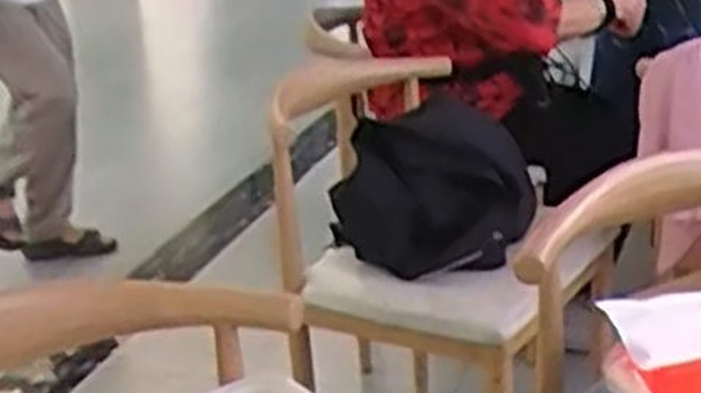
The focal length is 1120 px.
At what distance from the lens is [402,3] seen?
203.6cm

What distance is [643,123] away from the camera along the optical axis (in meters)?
1.67

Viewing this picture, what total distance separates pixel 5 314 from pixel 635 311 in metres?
0.58

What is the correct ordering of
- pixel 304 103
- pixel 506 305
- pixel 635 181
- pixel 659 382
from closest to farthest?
pixel 659 382 → pixel 635 181 → pixel 506 305 → pixel 304 103

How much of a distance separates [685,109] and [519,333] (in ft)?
1.38

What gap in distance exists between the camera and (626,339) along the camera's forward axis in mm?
607

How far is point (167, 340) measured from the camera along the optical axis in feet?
7.82

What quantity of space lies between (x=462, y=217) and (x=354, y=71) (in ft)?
1.29

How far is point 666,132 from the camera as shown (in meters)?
1.66

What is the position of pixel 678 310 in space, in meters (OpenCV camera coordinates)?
(0.188, 0.065, 0.630)

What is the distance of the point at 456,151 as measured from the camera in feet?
5.33

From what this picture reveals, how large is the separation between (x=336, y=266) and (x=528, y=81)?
605 millimetres

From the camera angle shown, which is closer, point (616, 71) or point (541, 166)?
point (541, 166)

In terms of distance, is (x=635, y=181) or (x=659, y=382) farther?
(x=635, y=181)

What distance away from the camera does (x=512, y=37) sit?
6.175ft

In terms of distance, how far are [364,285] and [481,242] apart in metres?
0.18

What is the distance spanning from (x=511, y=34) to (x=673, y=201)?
75.6 centimetres

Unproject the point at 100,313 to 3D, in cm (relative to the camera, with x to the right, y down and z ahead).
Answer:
(-21.8, 10.2, 99.5)

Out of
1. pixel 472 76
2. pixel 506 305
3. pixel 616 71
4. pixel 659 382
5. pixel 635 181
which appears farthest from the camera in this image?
pixel 616 71

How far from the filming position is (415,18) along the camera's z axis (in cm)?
207.5

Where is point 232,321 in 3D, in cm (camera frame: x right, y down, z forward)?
(-10.7, 11.4, 102.5)

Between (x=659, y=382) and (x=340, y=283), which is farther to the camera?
(x=340, y=283)

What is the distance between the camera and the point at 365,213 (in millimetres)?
1728
